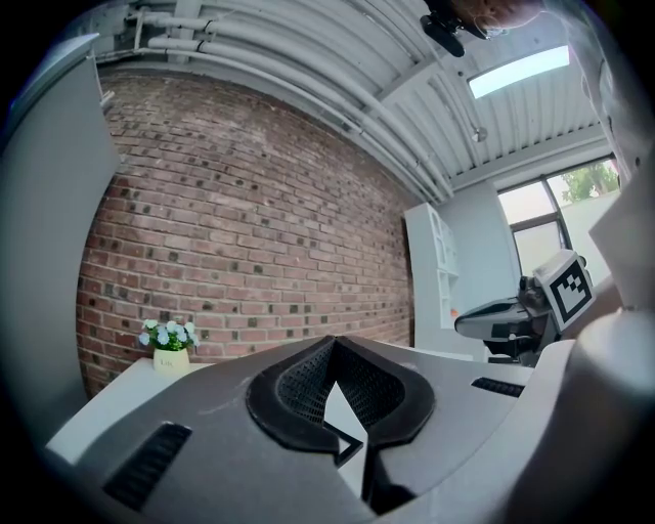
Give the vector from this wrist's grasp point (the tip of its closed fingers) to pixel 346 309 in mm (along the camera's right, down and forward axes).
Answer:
(85, 249, 818)

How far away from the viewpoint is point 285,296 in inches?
28.58

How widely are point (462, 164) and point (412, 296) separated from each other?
89.17 inches

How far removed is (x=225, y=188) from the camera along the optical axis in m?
0.63

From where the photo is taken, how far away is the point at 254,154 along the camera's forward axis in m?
0.74

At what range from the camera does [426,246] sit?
4.306 ft

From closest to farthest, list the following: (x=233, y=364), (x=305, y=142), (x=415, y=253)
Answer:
(x=233, y=364) < (x=305, y=142) < (x=415, y=253)

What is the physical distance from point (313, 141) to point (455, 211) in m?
2.33

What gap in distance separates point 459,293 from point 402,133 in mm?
2120

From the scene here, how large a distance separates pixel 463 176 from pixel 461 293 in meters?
1.89

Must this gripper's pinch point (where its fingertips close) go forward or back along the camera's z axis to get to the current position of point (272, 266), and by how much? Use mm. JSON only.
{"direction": "forward", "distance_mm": 606}

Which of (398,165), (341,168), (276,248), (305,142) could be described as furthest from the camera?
(398,165)

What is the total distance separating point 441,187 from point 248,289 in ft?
8.91

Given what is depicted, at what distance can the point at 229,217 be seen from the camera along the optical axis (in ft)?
2.06

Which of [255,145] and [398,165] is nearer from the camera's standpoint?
[255,145]

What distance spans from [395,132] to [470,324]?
1.89 meters

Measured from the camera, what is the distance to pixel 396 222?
1503mm

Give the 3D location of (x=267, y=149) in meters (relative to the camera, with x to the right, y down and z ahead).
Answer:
(-0.390, -0.681, 0.793)

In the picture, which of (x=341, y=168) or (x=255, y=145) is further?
(x=341, y=168)

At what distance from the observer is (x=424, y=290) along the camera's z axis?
1264 mm

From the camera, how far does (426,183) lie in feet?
6.16

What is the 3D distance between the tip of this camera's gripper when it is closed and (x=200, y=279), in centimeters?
68.1

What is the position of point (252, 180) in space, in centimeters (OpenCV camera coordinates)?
(-41.8, -42.4, 71.5)

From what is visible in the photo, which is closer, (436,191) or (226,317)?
(226,317)

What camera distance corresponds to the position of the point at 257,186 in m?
0.73

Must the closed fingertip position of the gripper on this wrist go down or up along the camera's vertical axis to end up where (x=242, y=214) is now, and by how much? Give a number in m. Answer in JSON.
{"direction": "up", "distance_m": 0.275}

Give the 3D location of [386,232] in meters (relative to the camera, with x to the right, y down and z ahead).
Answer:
(0.498, -0.253, 1.347)
